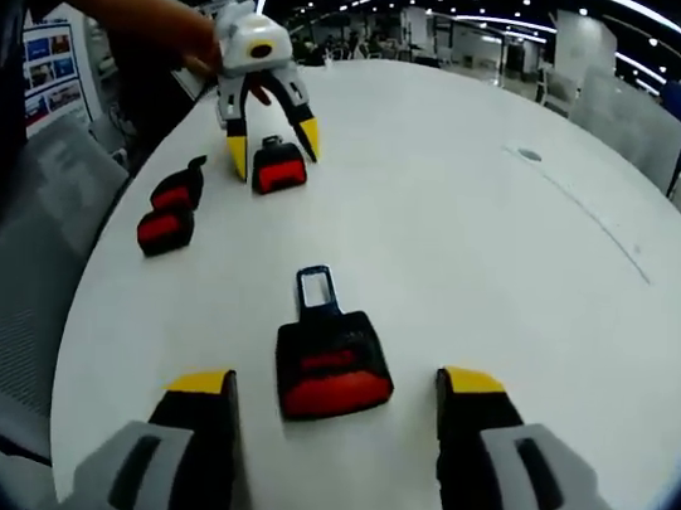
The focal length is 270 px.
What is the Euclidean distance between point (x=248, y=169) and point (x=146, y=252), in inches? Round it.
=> 6 inches
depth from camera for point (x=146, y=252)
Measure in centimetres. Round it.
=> 19 centimetres
